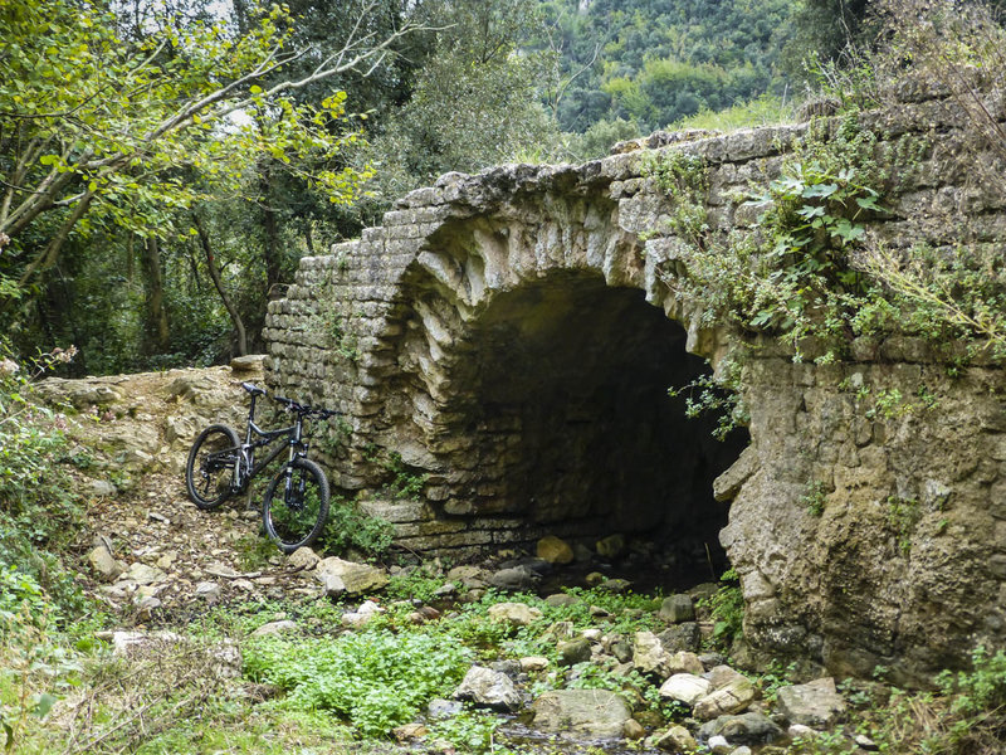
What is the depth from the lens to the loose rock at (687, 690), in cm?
445.3
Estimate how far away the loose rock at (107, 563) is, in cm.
635.9
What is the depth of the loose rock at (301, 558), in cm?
709.4
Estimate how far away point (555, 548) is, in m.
8.133
